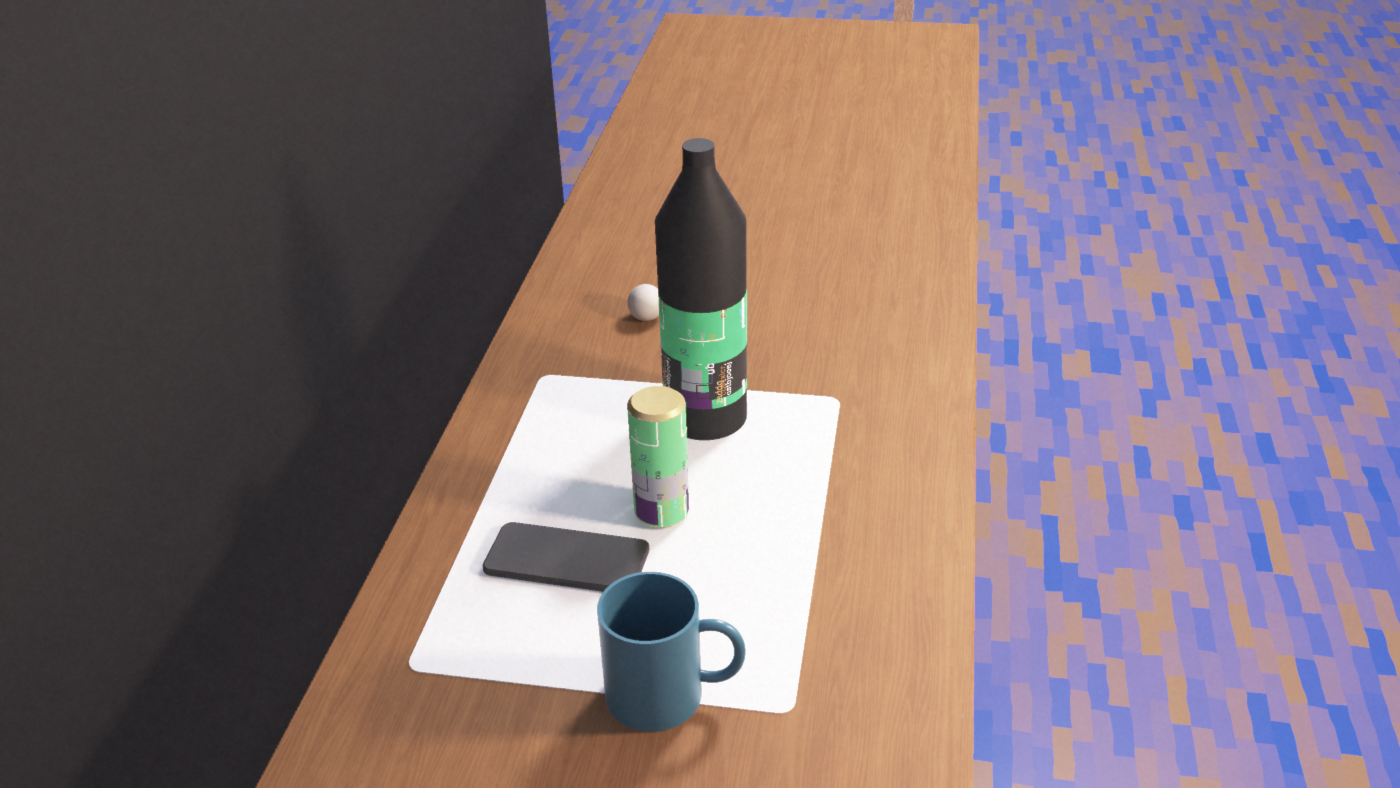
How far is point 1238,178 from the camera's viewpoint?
3.51 m

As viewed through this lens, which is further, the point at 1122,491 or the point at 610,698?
the point at 1122,491

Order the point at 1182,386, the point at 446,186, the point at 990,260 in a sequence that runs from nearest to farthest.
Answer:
the point at 446,186 < the point at 1182,386 < the point at 990,260

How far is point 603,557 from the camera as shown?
1.25m

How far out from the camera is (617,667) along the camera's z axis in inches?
41.85

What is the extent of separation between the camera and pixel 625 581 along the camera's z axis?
109.6 cm

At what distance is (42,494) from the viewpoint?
44.39 inches

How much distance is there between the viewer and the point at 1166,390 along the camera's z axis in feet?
9.06

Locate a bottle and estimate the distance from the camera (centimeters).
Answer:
(703, 295), 130.3 centimeters

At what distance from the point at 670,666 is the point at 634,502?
0.27m

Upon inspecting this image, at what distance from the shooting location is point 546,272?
169.3 cm

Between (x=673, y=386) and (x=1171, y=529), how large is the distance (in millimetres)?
1374

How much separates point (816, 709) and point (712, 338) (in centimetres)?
39.2

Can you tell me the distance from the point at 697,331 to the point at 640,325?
0.27 m

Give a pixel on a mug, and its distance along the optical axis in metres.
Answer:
(661, 667), 1.053 metres

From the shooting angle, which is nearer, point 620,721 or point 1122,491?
point 620,721

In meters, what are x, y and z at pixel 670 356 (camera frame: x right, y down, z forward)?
(-0.030, -0.038, 1.362)

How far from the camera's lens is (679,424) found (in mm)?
1231

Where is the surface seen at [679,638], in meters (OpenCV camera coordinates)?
(-0.016, 0.188, 1.045)
